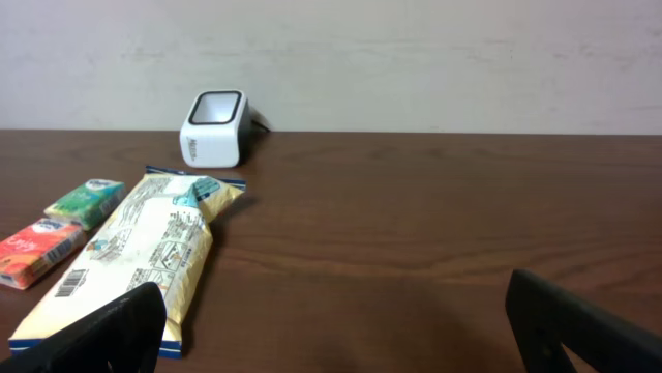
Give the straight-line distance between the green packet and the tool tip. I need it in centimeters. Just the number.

40.5

